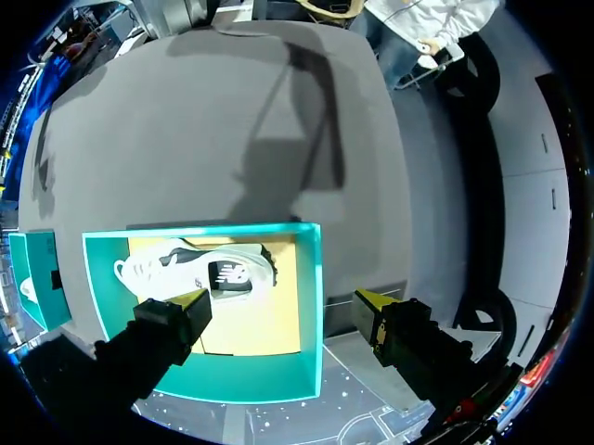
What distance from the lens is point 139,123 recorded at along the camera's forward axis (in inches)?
12.42

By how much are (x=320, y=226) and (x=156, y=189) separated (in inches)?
13.44

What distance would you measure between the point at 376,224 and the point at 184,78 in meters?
0.571

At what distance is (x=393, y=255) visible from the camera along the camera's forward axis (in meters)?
0.403

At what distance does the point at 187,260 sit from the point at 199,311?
196 millimetres

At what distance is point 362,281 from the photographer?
391mm

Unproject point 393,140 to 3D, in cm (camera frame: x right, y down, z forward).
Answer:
(25.4, -20.0, 40.5)

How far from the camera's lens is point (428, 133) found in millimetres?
1299

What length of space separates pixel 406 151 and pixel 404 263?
122.3 cm

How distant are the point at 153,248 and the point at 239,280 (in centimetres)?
16.3

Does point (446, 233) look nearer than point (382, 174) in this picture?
No

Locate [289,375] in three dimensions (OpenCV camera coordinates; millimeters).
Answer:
(-3, 291, 290)

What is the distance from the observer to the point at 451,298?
135.3cm

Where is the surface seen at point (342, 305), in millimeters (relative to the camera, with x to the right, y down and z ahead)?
(112, 179, 385)

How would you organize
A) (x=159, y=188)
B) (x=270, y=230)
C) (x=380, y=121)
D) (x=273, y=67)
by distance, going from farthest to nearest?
(x=380, y=121) > (x=273, y=67) > (x=159, y=188) > (x=270, y=230)

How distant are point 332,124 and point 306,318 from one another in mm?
383

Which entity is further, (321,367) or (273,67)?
(273,67)

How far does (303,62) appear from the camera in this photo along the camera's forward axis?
1.212 feet

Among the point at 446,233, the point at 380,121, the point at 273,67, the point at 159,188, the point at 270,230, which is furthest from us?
the point at 446,233

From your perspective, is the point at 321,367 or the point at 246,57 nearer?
the point at 321,367

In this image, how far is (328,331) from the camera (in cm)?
38.0

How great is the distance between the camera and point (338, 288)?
0.382 metres

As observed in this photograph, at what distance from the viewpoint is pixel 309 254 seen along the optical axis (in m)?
0.266
